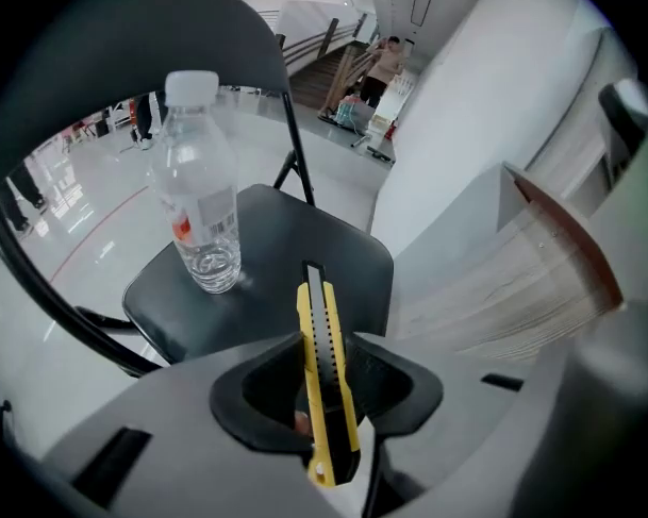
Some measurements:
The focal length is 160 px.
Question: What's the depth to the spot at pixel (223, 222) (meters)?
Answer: 0.12

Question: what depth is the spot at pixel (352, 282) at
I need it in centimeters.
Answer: 27

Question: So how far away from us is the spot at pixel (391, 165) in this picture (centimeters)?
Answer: 132

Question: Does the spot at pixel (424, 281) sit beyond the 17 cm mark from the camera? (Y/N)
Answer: Y

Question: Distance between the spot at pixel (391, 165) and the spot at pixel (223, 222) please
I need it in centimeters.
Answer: 164

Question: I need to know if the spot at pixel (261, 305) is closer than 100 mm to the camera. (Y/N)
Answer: N

